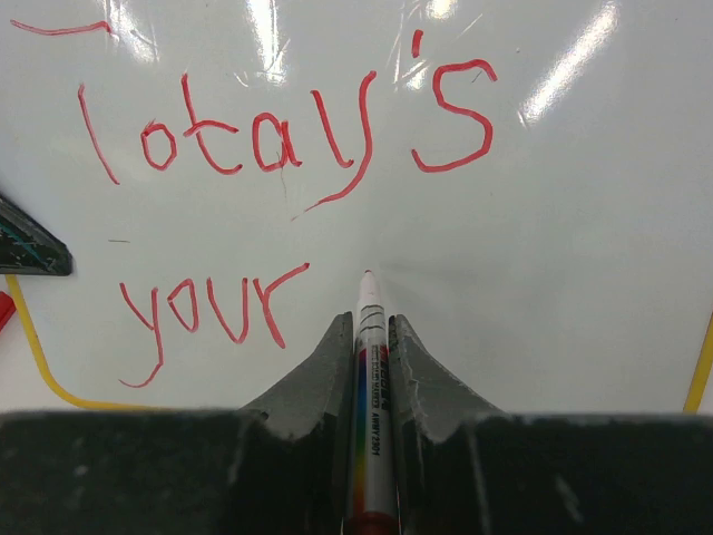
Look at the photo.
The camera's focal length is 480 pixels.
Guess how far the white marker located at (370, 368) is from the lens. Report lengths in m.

0.117 m.

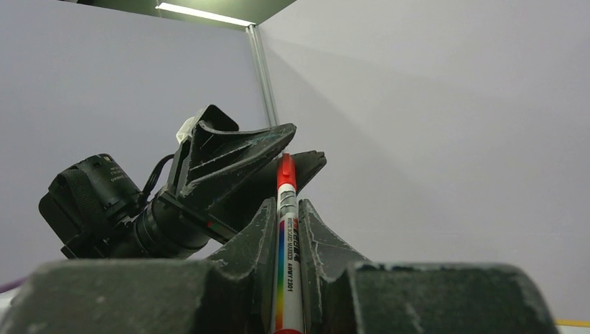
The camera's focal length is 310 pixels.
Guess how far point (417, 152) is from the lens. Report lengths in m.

0.759 m.

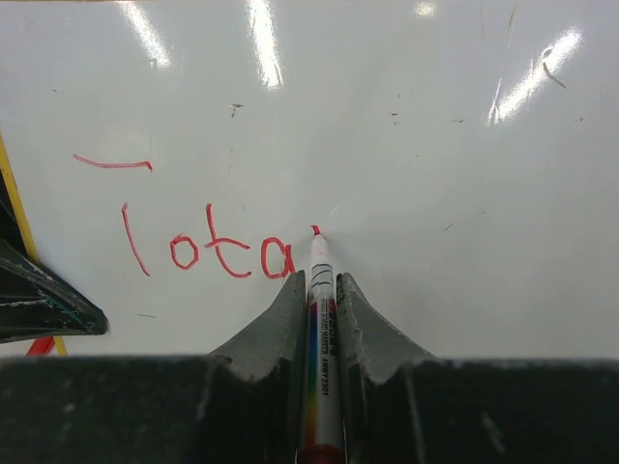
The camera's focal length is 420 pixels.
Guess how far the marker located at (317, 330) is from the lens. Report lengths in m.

0.115 m.

